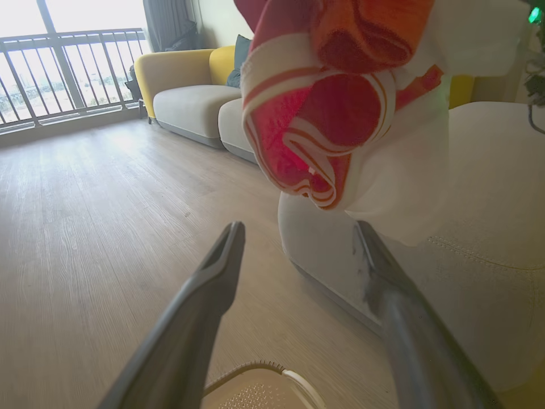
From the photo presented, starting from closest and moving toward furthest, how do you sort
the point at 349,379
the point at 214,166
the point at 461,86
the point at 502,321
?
the point at 502,321 → the point at 349,379 → the point at 461,86 → the point at 214,166

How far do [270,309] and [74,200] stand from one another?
1.315 m

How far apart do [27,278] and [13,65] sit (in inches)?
114.41

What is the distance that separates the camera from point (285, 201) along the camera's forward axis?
2.178 feet

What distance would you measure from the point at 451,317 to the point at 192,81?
2.840m

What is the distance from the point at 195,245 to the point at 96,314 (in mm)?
342

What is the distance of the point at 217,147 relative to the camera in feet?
6.389

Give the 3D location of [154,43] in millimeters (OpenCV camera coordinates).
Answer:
(-1352, -1844, 3254)

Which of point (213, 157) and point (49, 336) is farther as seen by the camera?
point (213, 157)

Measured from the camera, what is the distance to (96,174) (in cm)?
182.8

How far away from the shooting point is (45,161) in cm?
219.8

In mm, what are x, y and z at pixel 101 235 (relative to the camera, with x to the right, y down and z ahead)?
(-677, 122, 1183)

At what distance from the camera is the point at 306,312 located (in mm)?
719

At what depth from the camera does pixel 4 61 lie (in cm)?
272.6

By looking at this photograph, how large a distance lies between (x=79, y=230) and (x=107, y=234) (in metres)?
0.167

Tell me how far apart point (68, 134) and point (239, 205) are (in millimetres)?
2601

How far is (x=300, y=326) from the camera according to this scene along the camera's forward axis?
0.687 metres

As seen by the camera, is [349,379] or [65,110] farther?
[65,110]

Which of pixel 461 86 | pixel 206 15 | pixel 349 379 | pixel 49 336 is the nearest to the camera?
pixel 349 379

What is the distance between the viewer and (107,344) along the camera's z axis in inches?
28.69

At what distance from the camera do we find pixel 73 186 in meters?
1.703

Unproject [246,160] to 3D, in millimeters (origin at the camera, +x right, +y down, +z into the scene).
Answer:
(-159, -269, 1726)

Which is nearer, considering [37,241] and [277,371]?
[277,371]
